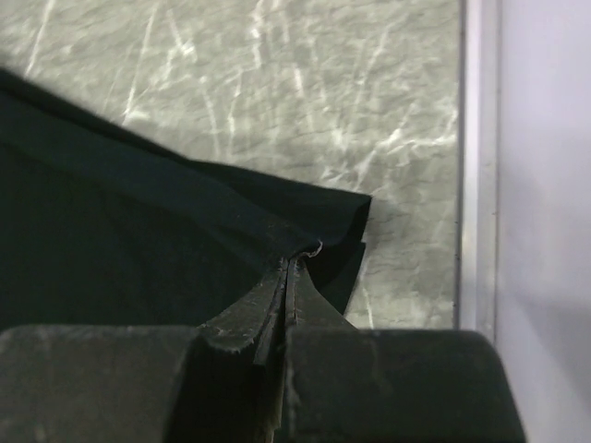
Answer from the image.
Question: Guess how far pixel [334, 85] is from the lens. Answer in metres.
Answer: Its depth is about 0.261 metres.

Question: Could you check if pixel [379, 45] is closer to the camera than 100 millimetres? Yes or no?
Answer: no

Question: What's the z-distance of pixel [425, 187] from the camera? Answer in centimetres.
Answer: 24.1 centimetres, roughly.

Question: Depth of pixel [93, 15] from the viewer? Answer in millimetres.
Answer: Around 316 millimetres.

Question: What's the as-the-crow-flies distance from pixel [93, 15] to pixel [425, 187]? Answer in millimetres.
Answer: Around 318 millimetres, point to point.

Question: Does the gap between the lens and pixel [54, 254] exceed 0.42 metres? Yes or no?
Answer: no

